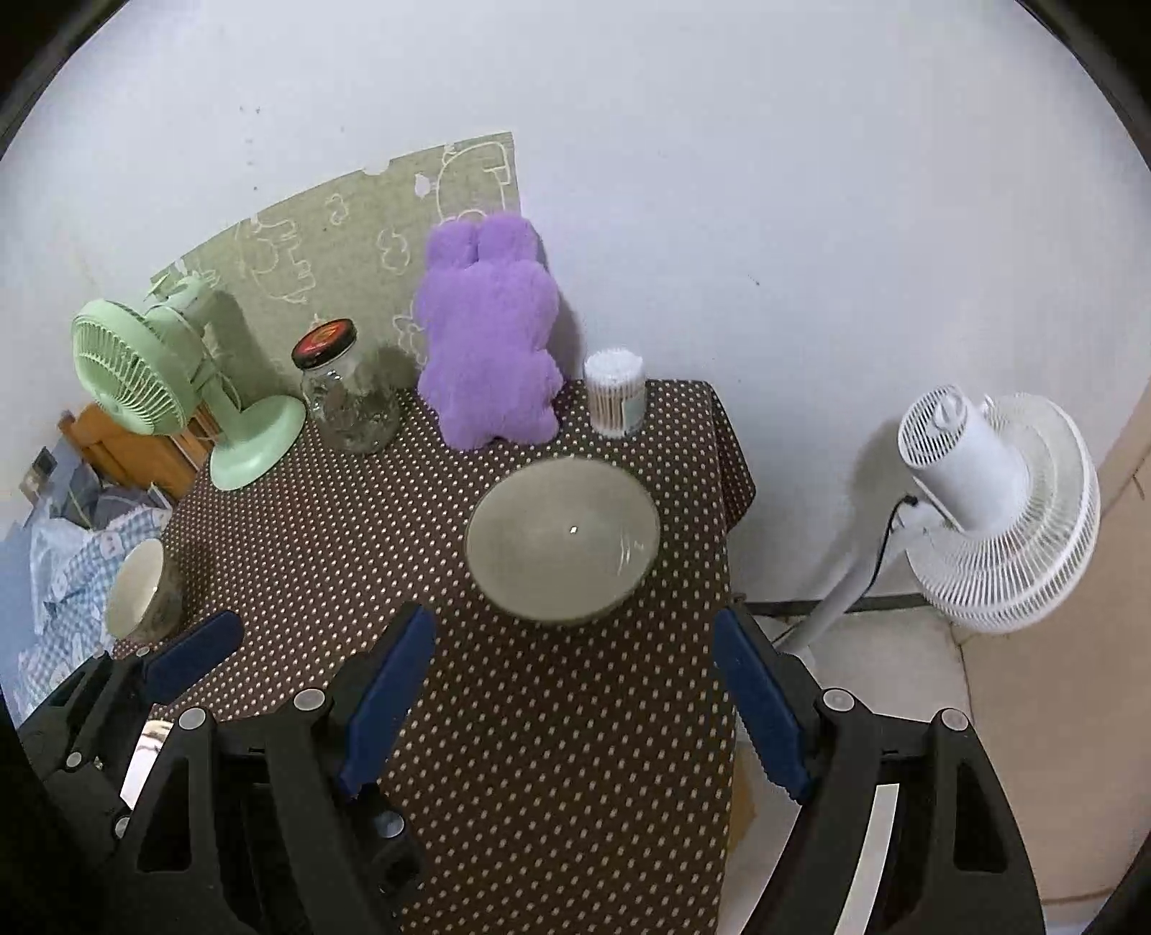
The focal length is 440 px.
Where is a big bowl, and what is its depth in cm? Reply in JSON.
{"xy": [562, 549], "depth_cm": 29.0}
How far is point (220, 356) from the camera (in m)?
0.500
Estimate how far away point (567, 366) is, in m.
0.488
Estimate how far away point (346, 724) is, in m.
0.069
